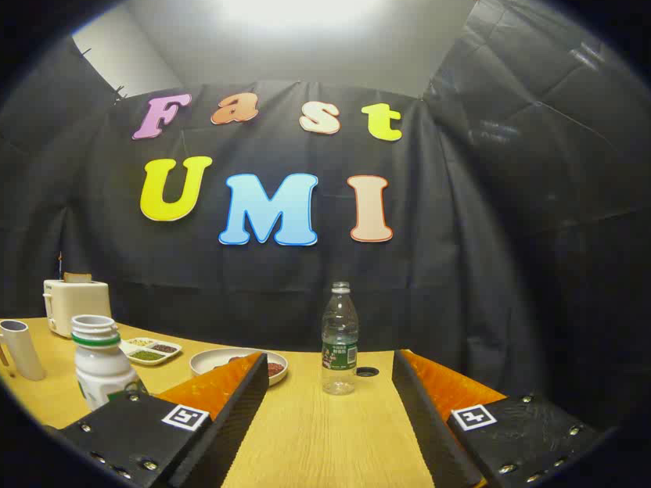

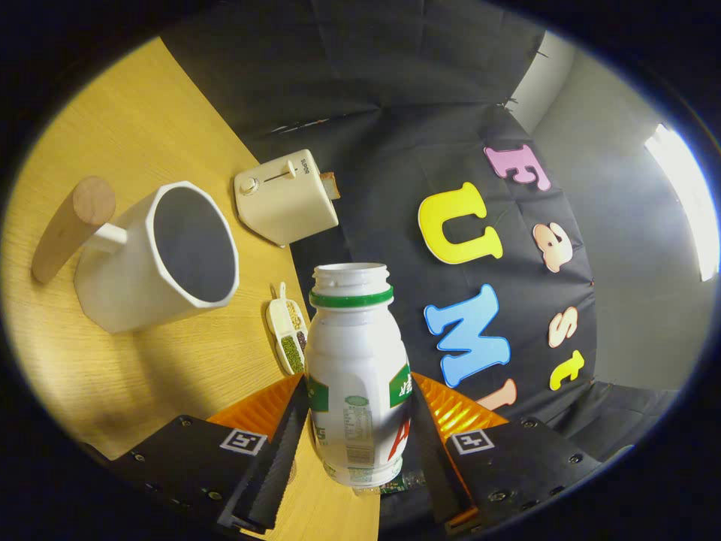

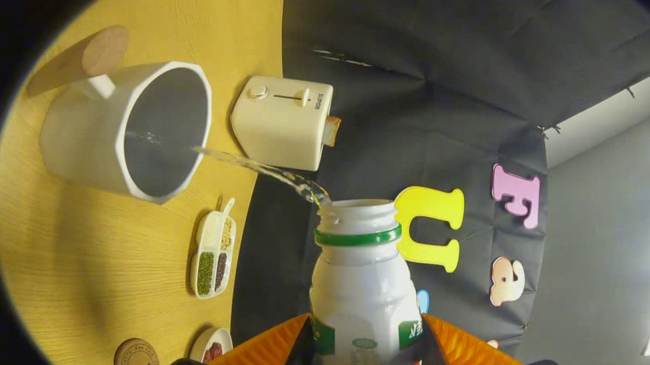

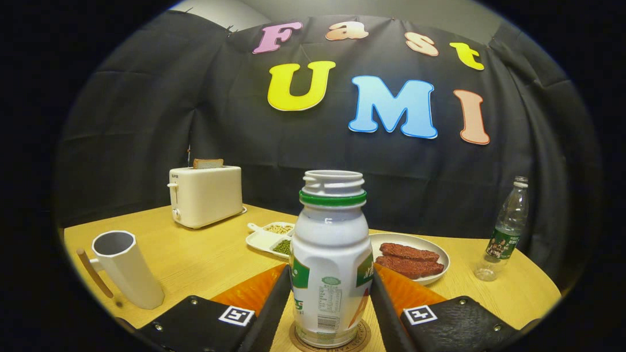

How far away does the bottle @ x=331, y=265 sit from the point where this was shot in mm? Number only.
93

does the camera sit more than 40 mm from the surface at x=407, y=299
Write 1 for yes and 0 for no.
1

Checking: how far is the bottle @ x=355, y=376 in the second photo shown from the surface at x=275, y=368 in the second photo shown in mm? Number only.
286

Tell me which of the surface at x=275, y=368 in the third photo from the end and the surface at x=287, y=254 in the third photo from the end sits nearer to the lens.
surface at x=275, y=368 in the third photo from the end

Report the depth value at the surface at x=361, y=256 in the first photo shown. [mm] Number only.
857

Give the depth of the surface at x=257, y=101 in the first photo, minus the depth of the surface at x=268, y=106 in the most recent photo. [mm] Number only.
137

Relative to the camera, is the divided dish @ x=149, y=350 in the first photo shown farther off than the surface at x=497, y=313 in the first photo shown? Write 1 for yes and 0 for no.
0

